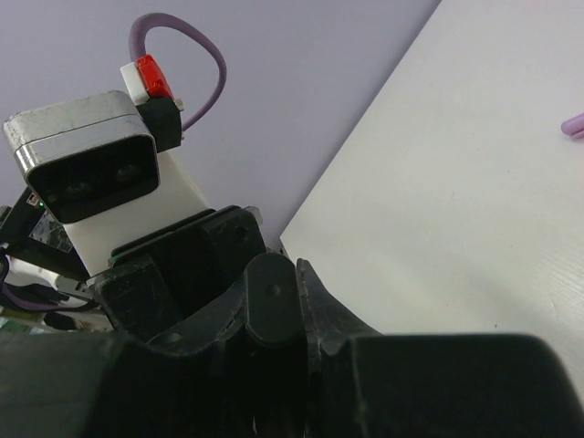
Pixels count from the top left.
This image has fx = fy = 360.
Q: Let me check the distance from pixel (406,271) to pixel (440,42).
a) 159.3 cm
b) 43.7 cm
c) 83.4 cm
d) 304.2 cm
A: b
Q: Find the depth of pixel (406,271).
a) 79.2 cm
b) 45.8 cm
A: b
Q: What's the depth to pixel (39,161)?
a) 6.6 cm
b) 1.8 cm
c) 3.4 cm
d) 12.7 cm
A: d
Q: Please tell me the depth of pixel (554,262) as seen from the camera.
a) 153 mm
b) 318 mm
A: b
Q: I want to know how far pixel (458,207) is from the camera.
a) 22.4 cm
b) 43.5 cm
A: b
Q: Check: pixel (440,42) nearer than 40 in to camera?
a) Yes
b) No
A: a
